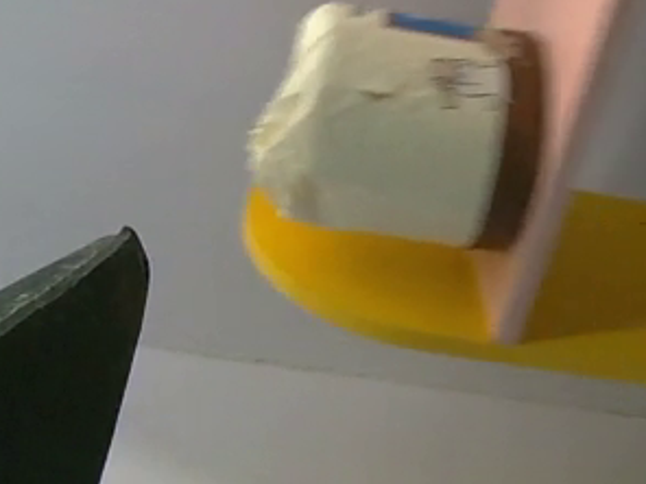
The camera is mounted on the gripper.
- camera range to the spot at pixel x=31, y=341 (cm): 11
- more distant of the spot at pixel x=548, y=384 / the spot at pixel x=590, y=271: spot at pixel x=548, y=384
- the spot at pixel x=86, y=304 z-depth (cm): 13
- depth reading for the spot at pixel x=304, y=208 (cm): 41
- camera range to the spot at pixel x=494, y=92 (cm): 39
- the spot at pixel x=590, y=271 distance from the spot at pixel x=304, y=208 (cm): 19
